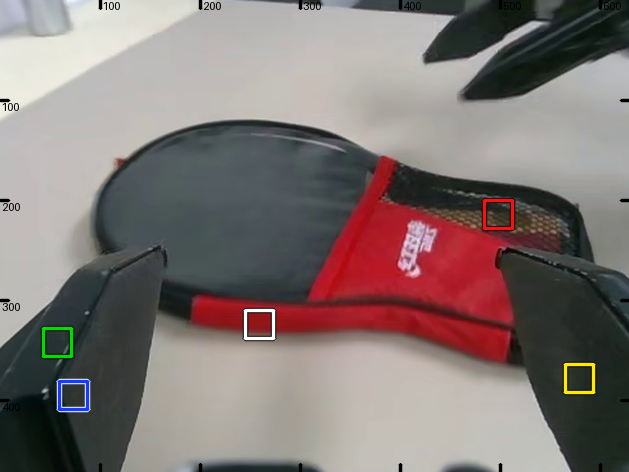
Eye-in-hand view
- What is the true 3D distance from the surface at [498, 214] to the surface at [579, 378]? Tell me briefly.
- roughly 23.0 centimetres
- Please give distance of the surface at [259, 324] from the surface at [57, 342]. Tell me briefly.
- Roughly 18.7 centimetres.
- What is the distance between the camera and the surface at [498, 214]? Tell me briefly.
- About 29.6 centimetres from the camera.
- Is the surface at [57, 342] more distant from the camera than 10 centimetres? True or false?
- False
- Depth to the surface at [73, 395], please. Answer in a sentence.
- It's about 6.1 centimetres away.
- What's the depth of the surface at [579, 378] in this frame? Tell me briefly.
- 7.8 centimetres or so.
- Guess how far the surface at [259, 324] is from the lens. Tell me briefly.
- Maybe 24.8 centimetres.
